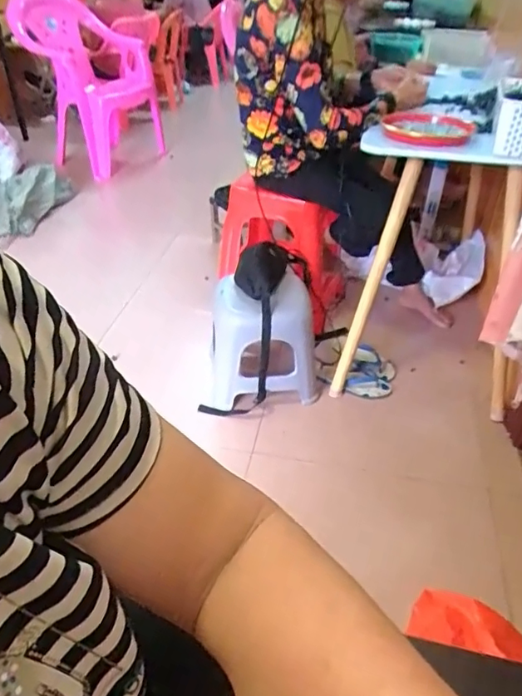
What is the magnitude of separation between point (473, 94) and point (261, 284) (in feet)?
2.658

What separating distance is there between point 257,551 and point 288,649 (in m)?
0.058

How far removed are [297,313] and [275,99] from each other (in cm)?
55.5

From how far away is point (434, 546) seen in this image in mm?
1330

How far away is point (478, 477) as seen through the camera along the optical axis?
4.489 feet

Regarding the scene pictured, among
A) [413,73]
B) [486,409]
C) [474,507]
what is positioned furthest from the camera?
[413,73]

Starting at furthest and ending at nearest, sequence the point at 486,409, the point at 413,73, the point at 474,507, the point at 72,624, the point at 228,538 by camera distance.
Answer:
the point at 413,73, the point at 486,409, the point at 474,507, the point at 228,538, the point at 72,624

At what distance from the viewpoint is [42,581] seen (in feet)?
0.675

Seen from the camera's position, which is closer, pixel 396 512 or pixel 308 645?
pixel 308 645

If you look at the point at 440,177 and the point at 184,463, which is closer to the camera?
the point at 184,463

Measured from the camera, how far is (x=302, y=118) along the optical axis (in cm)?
128.2

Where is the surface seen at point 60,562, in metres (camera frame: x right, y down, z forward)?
(-0.081, 0.087, 0.209)

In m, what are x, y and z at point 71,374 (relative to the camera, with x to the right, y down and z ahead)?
(-0.086, 0.012, 0.234)

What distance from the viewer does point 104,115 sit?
8.588ft

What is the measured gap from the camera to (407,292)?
1.980 meters

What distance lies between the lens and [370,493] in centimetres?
142.7

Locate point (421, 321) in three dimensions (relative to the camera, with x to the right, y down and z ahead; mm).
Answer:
(615, -100, 1983)

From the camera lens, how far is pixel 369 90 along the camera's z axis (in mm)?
1576

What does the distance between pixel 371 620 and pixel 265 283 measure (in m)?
1.204

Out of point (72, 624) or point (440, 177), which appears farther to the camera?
point (440, 177)

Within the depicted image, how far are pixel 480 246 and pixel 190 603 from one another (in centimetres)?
206.3

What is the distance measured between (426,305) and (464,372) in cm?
39.4

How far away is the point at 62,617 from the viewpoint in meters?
0.214
